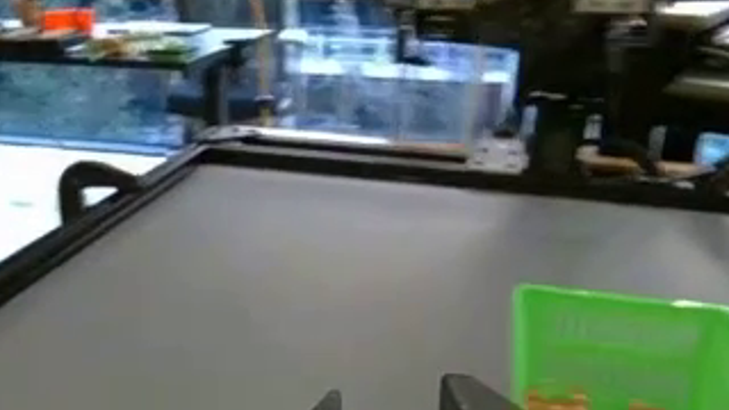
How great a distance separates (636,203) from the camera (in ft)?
2.360

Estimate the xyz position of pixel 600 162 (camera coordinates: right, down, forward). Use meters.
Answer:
(0.232, -0.040, 0.760)

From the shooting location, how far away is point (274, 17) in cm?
345.8

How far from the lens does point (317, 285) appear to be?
0.521m

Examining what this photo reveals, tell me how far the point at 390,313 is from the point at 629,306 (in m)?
0.153

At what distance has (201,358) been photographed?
418 millimetres

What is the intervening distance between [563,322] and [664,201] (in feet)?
1.184

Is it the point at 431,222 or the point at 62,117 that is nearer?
the point at 431,222

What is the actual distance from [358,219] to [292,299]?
162mm

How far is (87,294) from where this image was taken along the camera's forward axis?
48.5 cm

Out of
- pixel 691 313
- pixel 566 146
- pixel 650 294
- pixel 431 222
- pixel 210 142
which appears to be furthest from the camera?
pixel 210 142

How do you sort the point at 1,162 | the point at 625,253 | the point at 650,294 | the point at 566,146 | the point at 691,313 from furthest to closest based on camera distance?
the point at 1,162 → the point at 566,146 → the point at 625,253 → the point at 650,294 → the point at 691,313

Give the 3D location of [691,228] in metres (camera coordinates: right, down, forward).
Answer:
(0.282, 0.023, 0.662)

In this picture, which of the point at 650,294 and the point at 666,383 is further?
the point at 650,294

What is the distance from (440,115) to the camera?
3462mm

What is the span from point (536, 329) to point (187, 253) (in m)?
0.278

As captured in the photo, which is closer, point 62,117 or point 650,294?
point 650,294

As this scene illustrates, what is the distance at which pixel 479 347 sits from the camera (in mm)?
449

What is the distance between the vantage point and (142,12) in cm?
358.8

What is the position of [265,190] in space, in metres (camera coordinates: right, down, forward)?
(-0.097, -0.013, 0.713)

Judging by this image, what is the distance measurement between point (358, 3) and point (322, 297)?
307.6 centimetres

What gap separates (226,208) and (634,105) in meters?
0.635

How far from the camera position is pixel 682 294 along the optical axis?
536mm
